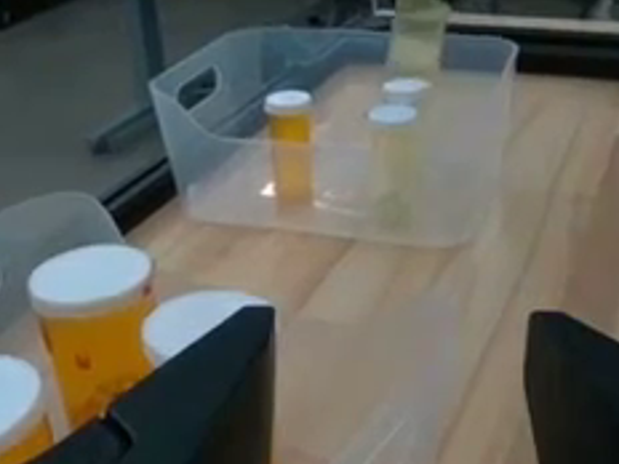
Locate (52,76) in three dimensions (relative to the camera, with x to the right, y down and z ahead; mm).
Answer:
(-1138, -693, 3836)

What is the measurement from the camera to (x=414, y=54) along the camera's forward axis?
0.36 meters

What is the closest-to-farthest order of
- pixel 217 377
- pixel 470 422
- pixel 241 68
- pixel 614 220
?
1. pixel 217 377
2. pixel 470 422
3. pixel 614 220
4. pixel 241 68

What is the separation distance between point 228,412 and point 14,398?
0.703 ft

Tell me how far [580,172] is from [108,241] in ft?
1.04

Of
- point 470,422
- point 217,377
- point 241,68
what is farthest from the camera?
point 241,68

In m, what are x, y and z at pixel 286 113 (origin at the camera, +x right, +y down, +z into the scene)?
(-0.013, -0.069, 0.502)

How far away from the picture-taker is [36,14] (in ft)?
16.15

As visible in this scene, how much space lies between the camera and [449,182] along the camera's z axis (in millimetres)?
465

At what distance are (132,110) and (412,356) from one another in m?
3.12

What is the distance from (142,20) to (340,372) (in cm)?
308.3

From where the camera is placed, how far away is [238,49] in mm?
596

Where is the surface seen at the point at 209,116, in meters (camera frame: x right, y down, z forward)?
(-0.065, -0.076, 0.564)

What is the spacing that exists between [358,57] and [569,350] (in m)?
0.54

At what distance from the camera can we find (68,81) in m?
3.78

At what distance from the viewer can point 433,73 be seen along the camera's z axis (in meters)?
0.37

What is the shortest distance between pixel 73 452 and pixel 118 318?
257 mm

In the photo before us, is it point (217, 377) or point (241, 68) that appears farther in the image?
point (241, 68)

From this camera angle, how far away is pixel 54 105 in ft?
11.50

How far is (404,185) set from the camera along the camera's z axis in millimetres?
471

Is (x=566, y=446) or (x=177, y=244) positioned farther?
(x=177, y=244)

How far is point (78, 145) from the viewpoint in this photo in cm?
310.7

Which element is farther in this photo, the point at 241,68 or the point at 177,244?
the point at 241,68
